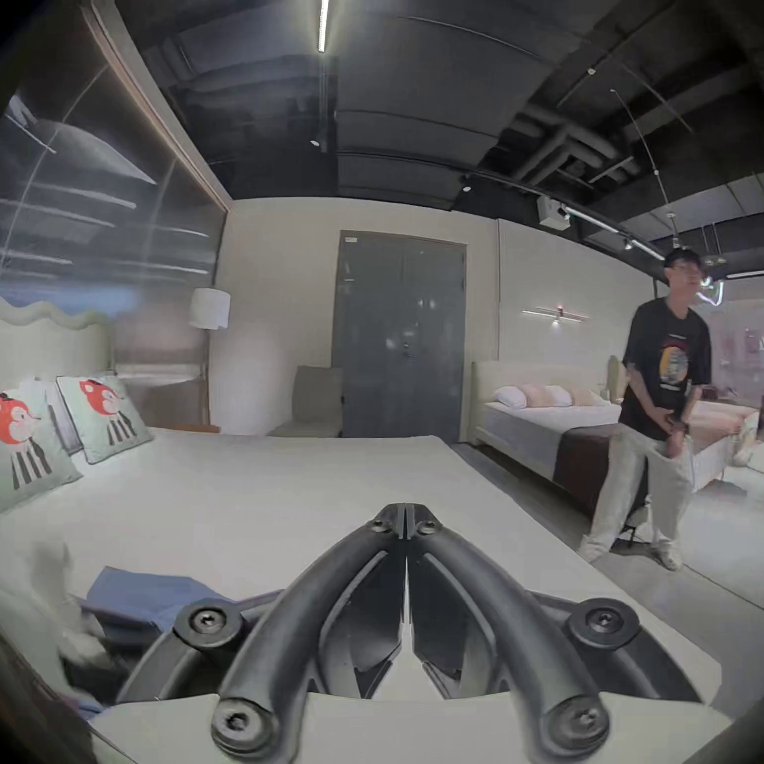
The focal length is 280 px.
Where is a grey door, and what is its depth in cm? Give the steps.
Position in the image: (401, 335)
Endpoints: (332, 332), (466, 340)
Apparent size = √((466 − 332)² + (340 − 332)²) = 134 px
Actual size ≈ 145.3 cm
Distance = focal length × actual size ÷ apparent size = 280 × 145.3 ÷ 134 = 303.6 cm
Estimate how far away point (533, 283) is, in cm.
324.0
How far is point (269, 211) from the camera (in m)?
2.52
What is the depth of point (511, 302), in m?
3.18
